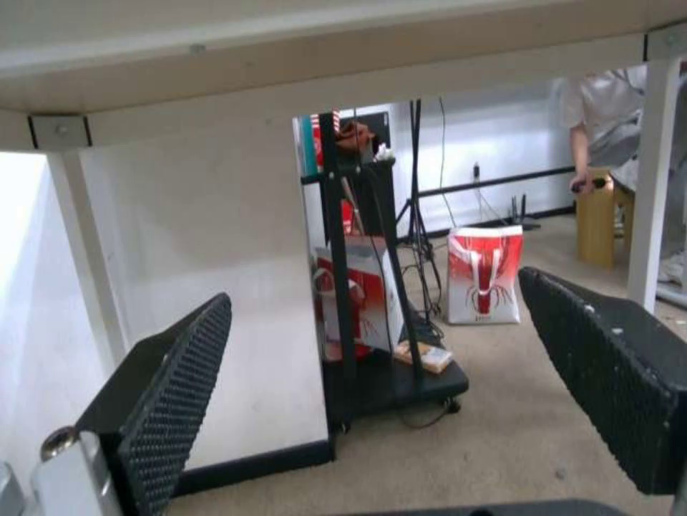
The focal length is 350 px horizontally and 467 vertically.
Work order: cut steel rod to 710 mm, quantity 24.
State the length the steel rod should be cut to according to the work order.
The steel rod should be cut to 710 mm.
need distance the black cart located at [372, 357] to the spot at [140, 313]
about 71.0 cm
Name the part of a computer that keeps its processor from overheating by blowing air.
the cooling fan
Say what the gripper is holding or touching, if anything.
The gripper is not holding anything; its jaws are open and empty.
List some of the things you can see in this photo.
gripper fingers, wheeled stand, printed bags, cables, person
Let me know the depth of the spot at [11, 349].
about 80.3 cm
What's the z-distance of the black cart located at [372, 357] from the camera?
about 119.8 cm
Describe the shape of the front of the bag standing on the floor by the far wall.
roughly rectangular
